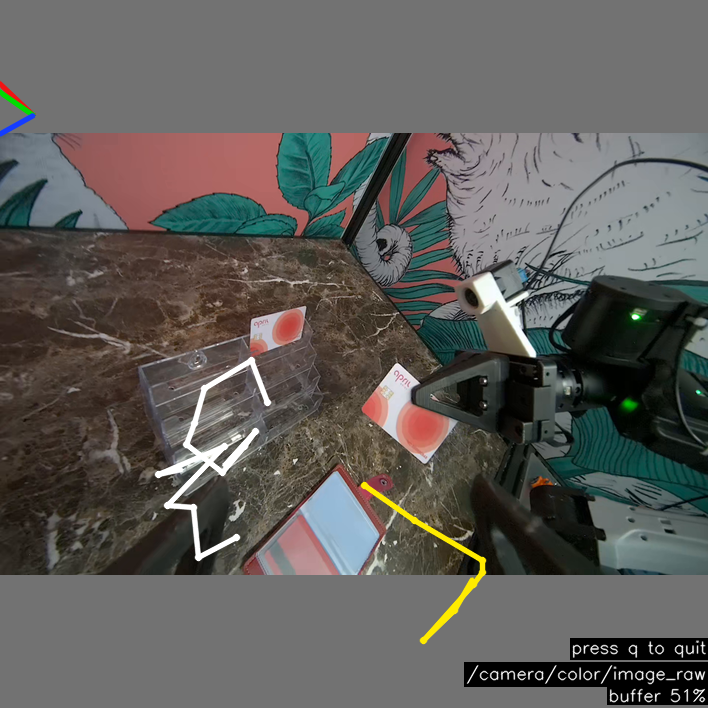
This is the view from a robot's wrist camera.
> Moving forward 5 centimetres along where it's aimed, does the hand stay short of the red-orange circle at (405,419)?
yes
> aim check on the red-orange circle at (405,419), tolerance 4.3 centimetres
no
